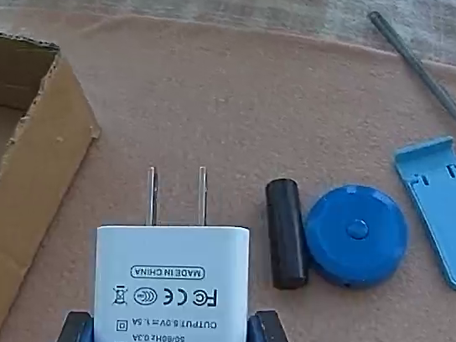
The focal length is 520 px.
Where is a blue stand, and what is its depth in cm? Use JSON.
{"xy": [448, 214], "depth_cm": 23.3}
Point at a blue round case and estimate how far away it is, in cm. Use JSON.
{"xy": [355, 233], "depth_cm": 22.9}
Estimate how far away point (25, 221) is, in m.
0.249
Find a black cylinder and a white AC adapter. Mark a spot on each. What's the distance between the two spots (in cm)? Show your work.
Black cylinder: pixel (285, 233), depth ≈ 23.5 cm
White AC adapter: pixel (168, 313), depth ≈ 10.6 cm
Difference in the image plane ≈ 5.4 cm
Depth difference = 23.5 - 10.6 = 12.9 cm
Distance = √(difference in the image plane² + depth difference²) = √(5.4² + 12.9²) = 14.0 cm
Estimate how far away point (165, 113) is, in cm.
30.3
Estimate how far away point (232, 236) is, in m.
0.109
